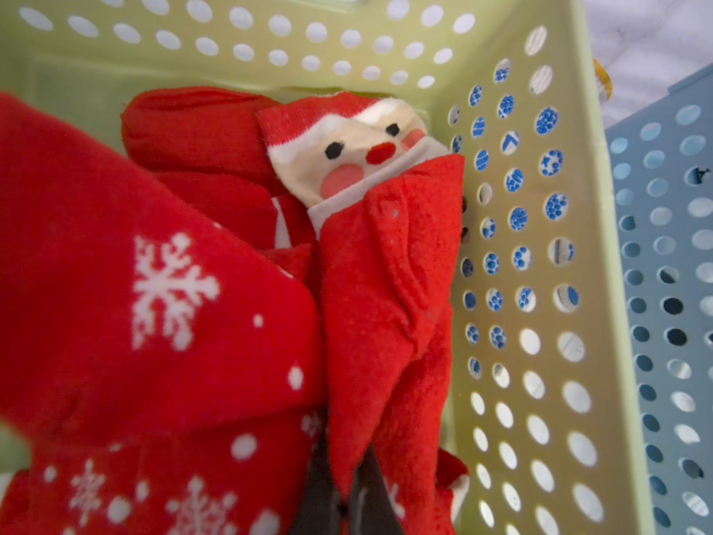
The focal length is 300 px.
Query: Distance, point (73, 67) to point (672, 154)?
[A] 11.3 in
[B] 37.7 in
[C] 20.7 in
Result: A
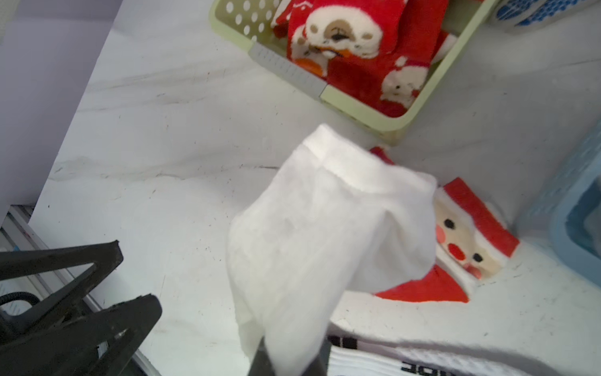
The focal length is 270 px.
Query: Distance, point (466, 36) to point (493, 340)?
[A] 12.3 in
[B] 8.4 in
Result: B
